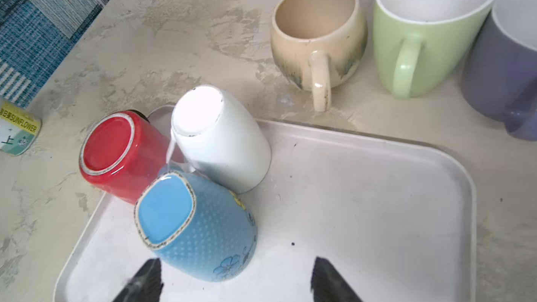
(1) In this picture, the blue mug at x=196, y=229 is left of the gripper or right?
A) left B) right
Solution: A
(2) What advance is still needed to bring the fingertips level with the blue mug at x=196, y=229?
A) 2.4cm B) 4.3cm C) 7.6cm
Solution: C
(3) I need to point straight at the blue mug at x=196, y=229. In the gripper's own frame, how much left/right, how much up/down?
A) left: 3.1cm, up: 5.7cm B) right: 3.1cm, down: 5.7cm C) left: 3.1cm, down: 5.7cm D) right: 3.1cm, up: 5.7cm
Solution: C
